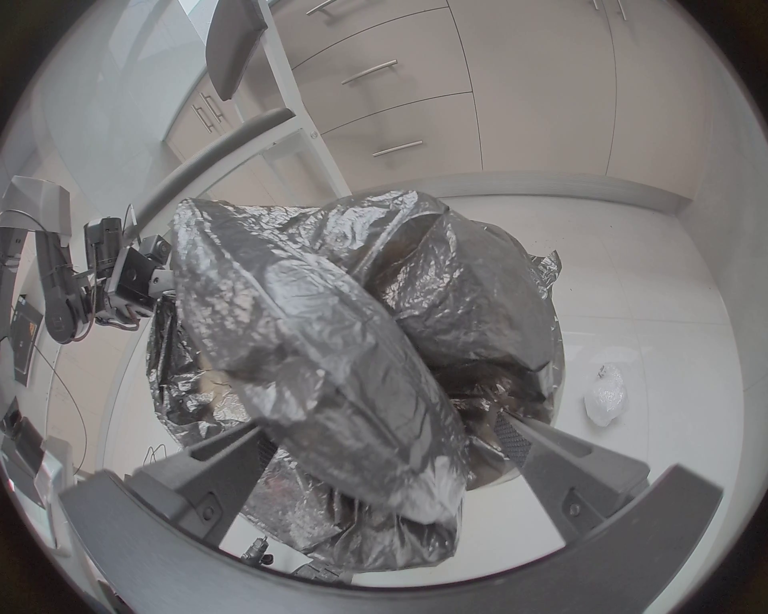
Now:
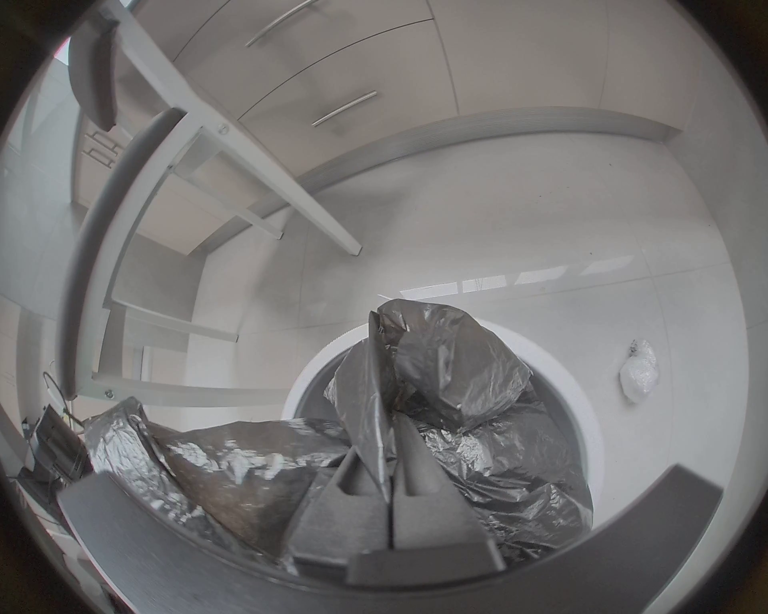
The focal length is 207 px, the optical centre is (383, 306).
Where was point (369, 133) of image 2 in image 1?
[413, 172]
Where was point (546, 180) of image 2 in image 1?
[545, 231]
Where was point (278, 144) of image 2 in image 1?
[344, 163]
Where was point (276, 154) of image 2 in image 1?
[340, 170]
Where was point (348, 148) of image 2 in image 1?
[394, 180]
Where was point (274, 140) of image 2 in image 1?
[342, 159]
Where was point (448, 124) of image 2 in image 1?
[475, 177]
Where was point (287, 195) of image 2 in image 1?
[340, 193]
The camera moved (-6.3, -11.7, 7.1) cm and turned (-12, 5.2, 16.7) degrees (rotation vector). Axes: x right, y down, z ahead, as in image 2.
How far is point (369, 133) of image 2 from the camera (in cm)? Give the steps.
In image 1: (413, 172)
Lens distortion: too large to triangulate
Depth by eye ≈ 39.8 cm
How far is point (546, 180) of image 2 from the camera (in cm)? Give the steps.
In image 1: (545, 231)
Lens distortion: too large to triangulate
Depth by eye ≈ 34.3 cm
